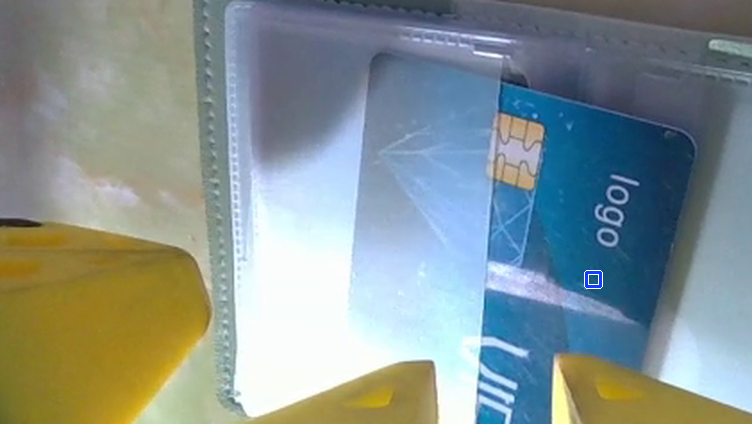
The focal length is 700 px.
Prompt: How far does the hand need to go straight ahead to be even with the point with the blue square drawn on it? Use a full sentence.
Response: The approach-axis offset between the TCP and the point with the blue square drawn on it is 18 millimeters.

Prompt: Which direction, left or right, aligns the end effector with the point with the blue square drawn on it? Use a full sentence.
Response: From the hand's current position, the point with the blue square drawn on it is to the right.

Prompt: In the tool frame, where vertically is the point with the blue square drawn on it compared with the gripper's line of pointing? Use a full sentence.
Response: In the end effector's frame, the point with the blue square drawn on it's up/down displacement from the approach line is 5 millimeters up.

